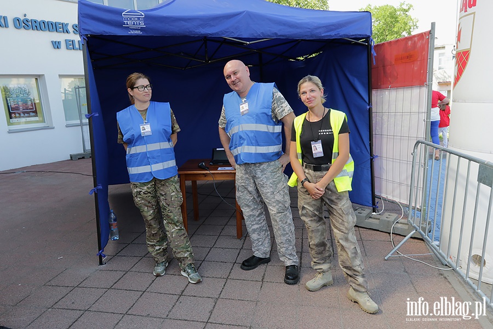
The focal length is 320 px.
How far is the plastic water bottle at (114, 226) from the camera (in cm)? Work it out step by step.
Endpoints: (112, 209), (114, 240)
Actual size ≈ 31.9 cm
Apparent size = √((114 - 112)² + (240 - 209)²) = 31 px
Distance from the camera = focal length · actual size / apparent size = 320 · 31.9 / 31 = 329.3 cm
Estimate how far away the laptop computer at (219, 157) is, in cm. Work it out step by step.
Endpoints: (210, 162), (229, 162)
Actual size ≈ 24.0 cm
Apparent size = 229 - 210 = 19 px
Distance from the camera = focal length · actual size / apparent size = 320 · 24.0 / 19 = 404.2 cm
